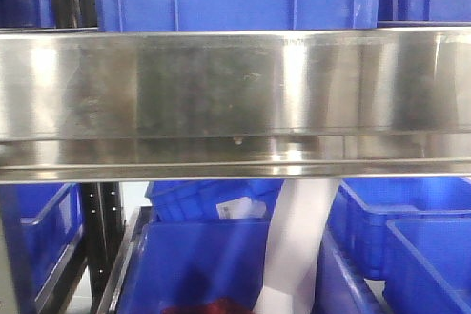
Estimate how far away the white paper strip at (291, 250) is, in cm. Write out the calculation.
Endpoints: (265, 244), (317, 257)
Actual size ≈ 10.4 cm
Size in the image = √((317 − 265)² + (257 − 244)²) = 54 px
Focal length ≈ 470 px
Distance = focal length × actual size / size in the image = 470 × 10.4 / 54 = 90.5 cm
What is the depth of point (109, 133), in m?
0.311
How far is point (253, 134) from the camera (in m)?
0.312
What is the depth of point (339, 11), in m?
0.543
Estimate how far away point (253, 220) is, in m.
0.971
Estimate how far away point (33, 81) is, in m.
0.302
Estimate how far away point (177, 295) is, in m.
0.957
